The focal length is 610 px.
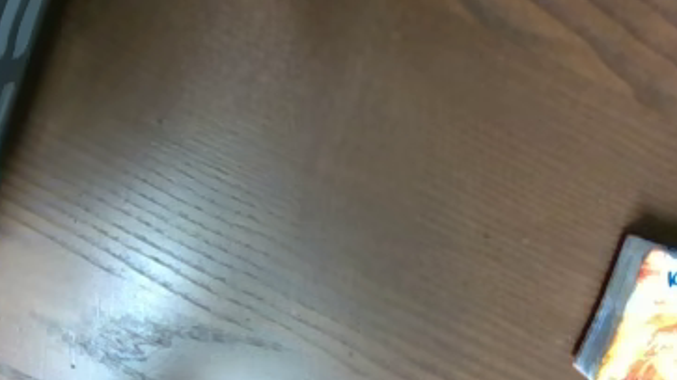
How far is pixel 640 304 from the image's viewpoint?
11.41 inches

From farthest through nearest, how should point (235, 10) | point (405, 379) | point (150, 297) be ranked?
point (405, 379) → point (150, 297) → point (235, 10)

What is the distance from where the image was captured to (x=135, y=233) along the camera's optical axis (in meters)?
0.290

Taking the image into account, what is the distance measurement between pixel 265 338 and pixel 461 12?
0.184m

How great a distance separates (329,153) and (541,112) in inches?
4.08

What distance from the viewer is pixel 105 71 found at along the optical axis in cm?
27.5

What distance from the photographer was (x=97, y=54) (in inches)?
10.76

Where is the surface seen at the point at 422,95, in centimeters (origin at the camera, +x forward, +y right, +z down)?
(29.0, 3.9, -4.4)

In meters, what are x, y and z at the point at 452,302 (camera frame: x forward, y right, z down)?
(0.311, 0.058, 0.058)

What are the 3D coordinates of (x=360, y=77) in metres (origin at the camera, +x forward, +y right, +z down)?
(0.286, 0.010, -0.052)

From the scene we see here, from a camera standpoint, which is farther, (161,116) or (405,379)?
(405,379)

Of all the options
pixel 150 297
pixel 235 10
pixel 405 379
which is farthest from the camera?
pixel 405 379

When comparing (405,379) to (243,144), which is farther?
(405,379)

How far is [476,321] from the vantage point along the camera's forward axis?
0.314 m

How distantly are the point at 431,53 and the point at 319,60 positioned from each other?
2.05 inches

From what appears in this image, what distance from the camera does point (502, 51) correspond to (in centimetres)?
29.0

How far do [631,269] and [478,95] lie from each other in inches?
4.35

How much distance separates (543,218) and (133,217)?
0.663 feet

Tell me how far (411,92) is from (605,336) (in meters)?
0.154

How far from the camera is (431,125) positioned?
293mm

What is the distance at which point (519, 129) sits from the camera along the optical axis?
29.8cm

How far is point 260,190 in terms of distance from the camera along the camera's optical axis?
29.1cm

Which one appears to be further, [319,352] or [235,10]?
[319,352]
